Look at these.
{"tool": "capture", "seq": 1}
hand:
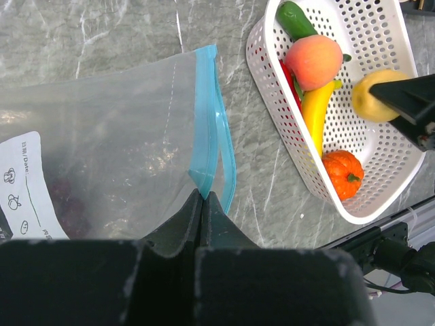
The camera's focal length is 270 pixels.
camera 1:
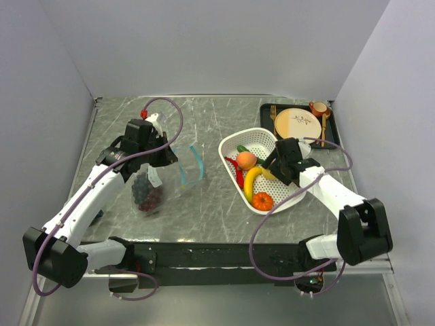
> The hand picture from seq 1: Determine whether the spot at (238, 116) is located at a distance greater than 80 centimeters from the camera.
no
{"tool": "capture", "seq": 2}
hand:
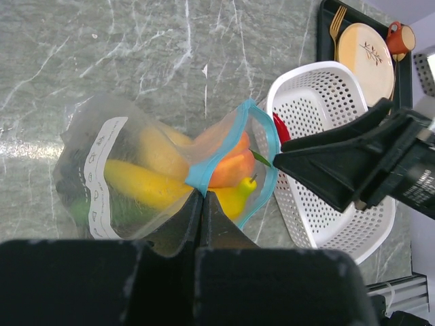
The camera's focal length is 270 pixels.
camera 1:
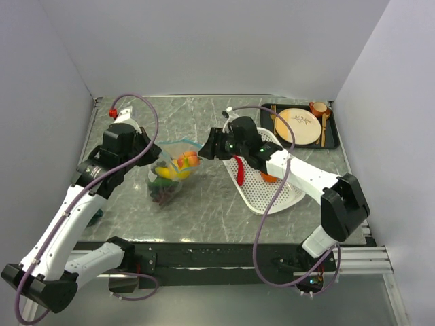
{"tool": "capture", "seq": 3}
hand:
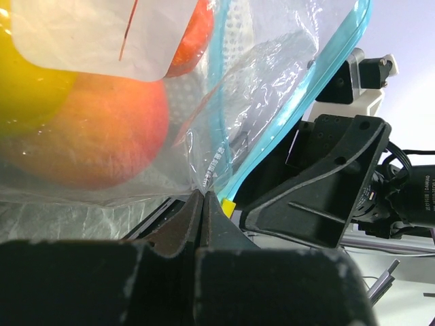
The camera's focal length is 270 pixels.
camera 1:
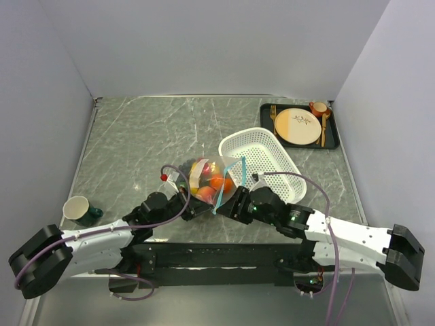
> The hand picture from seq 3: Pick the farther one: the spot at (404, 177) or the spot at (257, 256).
the spot at (404, 177)
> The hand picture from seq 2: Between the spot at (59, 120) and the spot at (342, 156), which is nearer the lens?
the spot at (342, 156)
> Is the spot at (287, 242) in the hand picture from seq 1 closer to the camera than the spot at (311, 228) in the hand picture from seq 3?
no
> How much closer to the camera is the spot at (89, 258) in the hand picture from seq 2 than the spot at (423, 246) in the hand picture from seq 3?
62.9 centimeters
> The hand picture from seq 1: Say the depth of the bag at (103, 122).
30.3 centimeters
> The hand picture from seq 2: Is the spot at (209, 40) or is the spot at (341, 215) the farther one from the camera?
the spot at (341, 215)
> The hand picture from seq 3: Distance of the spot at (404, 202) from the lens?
23.1 centimeters
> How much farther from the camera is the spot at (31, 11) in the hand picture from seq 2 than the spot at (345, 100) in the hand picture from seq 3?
12.3 centimeters
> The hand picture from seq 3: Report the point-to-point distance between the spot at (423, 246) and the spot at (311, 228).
67.3 centimeters
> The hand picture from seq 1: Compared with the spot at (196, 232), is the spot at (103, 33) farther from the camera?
yes
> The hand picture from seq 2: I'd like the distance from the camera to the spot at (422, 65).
72.6 centimeters
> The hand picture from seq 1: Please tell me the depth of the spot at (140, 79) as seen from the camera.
31.5 centimeters
